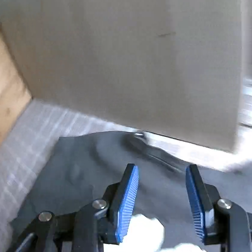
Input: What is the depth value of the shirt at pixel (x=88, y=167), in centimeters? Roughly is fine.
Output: Looks like 29 cm.
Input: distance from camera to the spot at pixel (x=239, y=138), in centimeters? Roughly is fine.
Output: The spot at pixel (x=239, y=138) sits about 20 cm away.
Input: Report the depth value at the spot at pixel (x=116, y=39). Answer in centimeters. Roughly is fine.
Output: About 20 cm.
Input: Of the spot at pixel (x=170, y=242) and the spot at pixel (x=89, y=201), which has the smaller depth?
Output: The spot at pixel (x=170, y=242).
